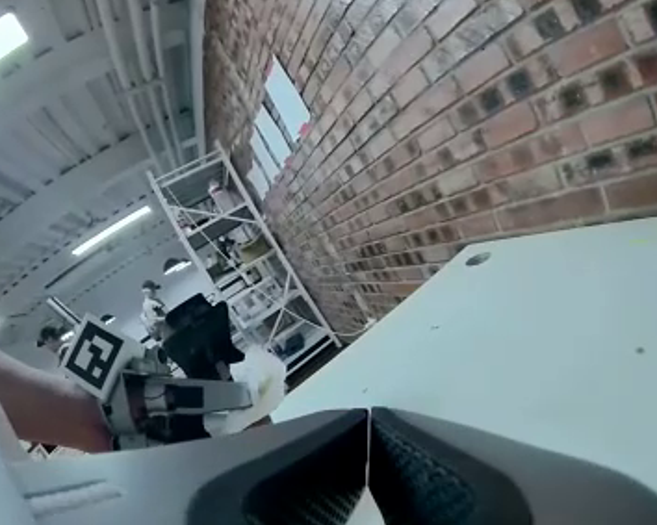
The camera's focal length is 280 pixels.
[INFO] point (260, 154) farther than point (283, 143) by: 0.3 m
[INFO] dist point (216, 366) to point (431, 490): 2.1 m
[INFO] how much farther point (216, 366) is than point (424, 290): 1.3 m
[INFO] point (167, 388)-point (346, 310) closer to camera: point (167, 388)
